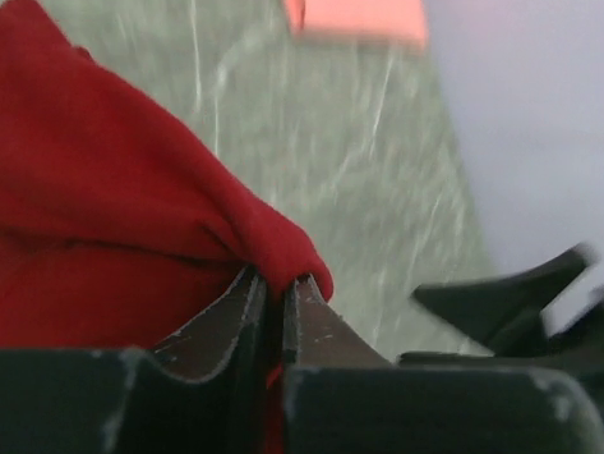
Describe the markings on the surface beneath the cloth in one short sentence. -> The greenish surface has blurry, pale streaks across it.
Find the depth of the red cloth seen at column 88, row 220. No need to be exact. -> 15cm
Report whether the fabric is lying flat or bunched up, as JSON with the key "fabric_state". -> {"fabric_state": "bunched up"}
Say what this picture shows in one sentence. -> A dark gripper pinches a piece of red cloth above a greenish surface with pale streaks, with a blurry salmon-coloured item near the top edge.
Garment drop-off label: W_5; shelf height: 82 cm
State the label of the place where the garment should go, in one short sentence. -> The garment should go to W_5.
